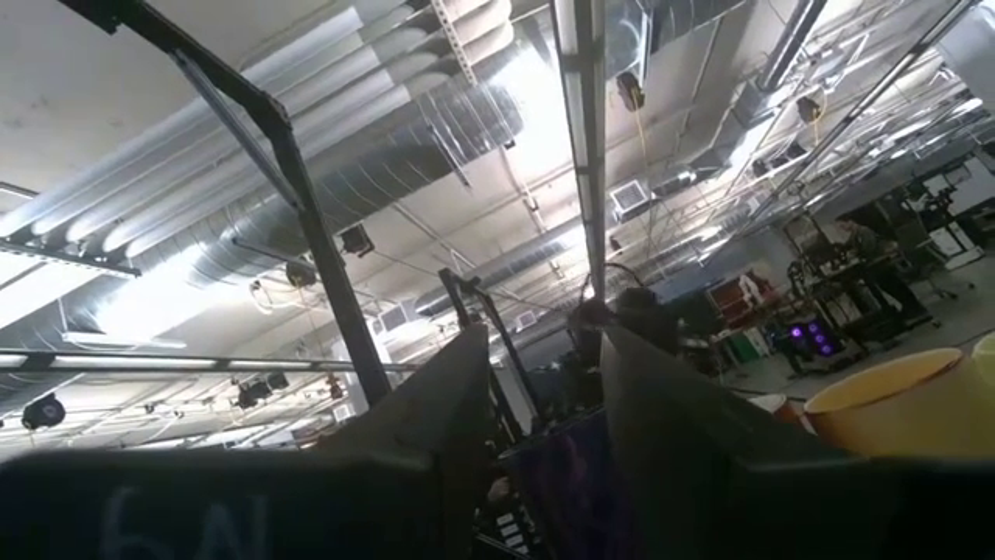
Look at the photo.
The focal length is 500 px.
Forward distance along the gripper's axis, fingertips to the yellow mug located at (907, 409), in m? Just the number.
0.13
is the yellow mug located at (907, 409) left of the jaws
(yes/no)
No.
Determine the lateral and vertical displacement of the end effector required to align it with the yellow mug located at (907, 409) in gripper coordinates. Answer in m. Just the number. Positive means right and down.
[0.21, 0.11]
